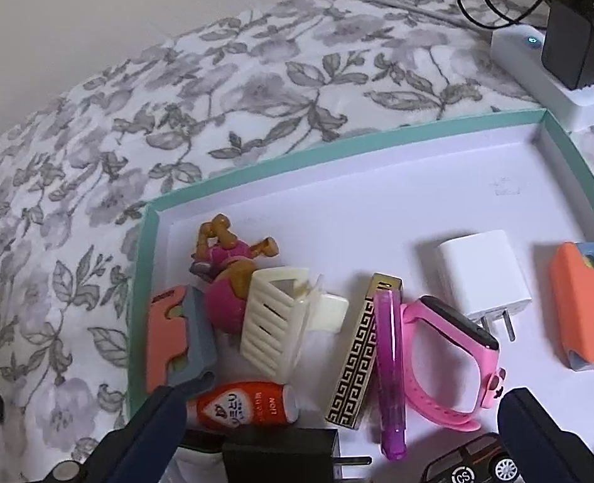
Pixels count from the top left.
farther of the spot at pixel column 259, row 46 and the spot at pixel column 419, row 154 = spot at pixel column 259, row 46
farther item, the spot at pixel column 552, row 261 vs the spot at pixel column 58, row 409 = spot at pixel column 58, row 409
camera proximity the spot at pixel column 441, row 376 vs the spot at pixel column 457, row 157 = spot at pixel column 441, row 376
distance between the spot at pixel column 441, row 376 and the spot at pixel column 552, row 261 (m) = 0.092
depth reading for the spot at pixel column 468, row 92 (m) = 0.283
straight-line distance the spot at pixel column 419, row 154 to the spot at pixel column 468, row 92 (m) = 0.091
